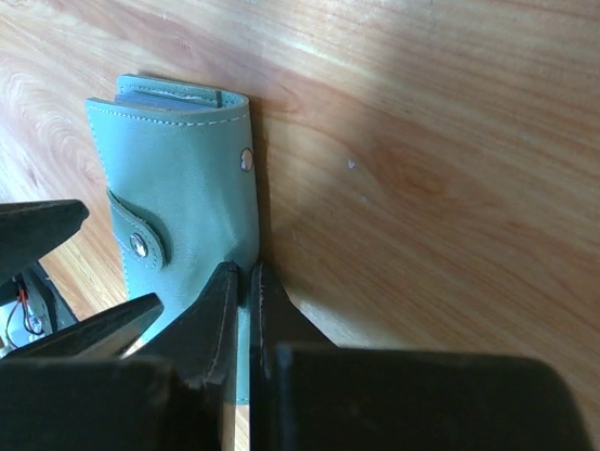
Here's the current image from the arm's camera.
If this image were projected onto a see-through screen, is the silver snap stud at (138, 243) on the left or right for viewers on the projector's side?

Left

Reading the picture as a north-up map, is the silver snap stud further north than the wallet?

No

